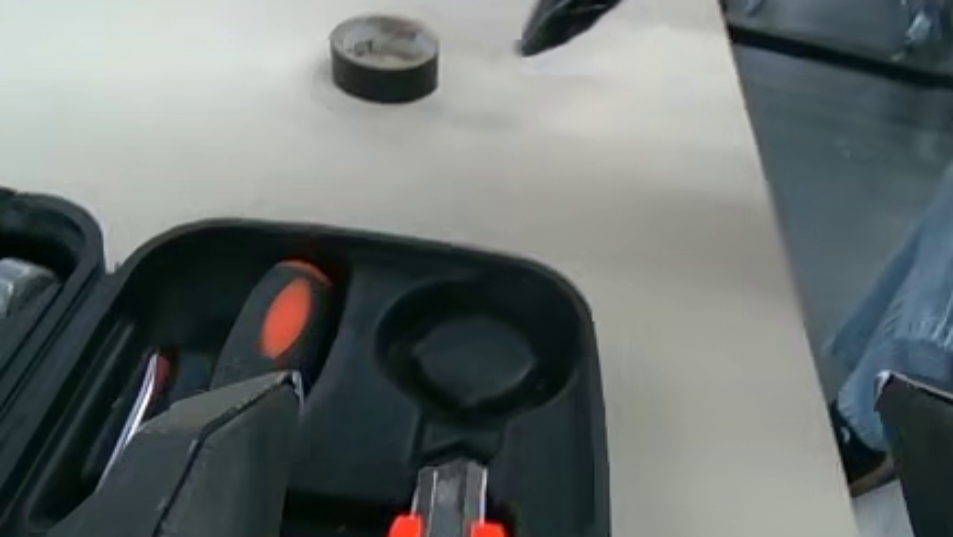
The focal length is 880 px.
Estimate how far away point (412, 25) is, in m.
0.411
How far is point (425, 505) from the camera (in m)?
0.215
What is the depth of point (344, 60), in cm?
38.4
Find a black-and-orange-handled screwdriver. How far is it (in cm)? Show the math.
Location: (280, 333)
Opposite edges: (239, 317), (327, 346)
Size in pixels = sqrt((327 - 239)**2 + (346 - 317)**2) = 93 px
True size ~ 2.6 cm
Depth = focal length * true size / size in pixels = 880 * 2.6 / 93 = 24.6 cm
